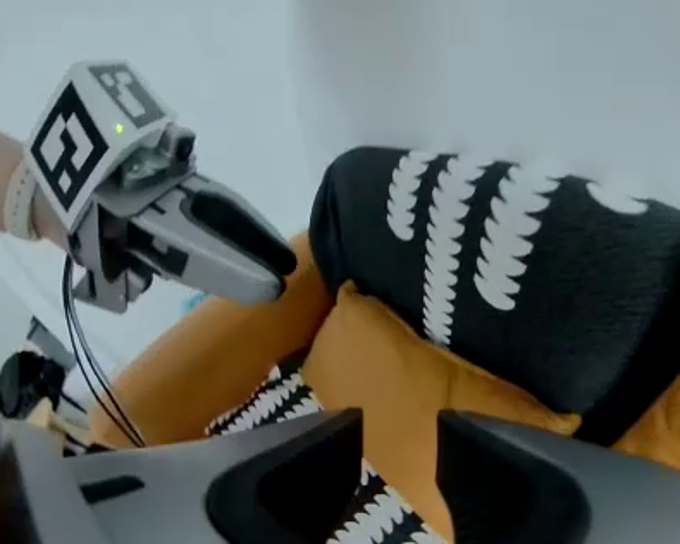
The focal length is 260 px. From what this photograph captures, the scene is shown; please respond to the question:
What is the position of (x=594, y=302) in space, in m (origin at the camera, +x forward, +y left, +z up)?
(0.127, -0.176, -0.019)

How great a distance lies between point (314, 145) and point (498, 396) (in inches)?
21.46

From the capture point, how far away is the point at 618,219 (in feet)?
0.367

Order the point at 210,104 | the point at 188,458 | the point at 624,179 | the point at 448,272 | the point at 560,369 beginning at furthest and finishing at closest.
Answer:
1. the point at 210,104
2. the point at 448,272
3. the point at 560,369
4. the point at 624,179
5. the point at 188,458

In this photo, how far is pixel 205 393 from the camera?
0.432 m

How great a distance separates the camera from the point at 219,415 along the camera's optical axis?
0.460 meters

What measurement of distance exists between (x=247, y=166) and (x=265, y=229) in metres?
0.766

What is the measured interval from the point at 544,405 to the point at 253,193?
0.969 metres

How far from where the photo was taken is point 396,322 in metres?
0.322

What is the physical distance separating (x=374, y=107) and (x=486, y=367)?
363mm

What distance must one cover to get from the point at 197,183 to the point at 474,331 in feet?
0.958

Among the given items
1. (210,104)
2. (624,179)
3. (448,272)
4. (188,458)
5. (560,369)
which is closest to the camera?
(188,458)

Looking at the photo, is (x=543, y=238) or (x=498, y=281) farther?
(x=498, y=281)

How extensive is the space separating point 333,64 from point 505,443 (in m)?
0.466

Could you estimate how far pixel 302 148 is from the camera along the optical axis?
0.580 meters

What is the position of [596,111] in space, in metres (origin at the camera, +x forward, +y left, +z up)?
(0.116, -0.177, 0.125)

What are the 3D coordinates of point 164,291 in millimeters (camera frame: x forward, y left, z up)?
(922, 657, -65)

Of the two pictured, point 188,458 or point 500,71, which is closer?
point 188,458

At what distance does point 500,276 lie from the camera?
0.643 ft

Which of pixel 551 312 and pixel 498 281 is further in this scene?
pixel 498 281

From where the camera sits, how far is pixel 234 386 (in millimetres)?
462

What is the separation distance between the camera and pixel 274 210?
0.920m

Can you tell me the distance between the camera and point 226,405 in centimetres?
46.2
